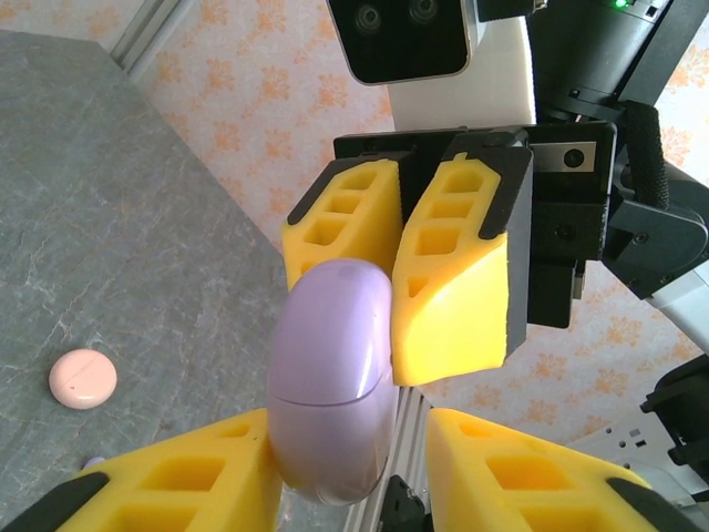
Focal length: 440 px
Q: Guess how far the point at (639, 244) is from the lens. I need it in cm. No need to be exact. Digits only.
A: 21
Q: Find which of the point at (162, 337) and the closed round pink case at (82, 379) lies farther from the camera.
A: point at (162, 337)
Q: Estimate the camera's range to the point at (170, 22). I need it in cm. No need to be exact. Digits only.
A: 67
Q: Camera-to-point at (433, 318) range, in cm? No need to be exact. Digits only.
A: 9
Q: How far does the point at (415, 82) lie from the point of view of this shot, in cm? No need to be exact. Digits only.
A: 16
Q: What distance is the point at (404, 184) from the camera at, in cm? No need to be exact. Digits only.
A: 14
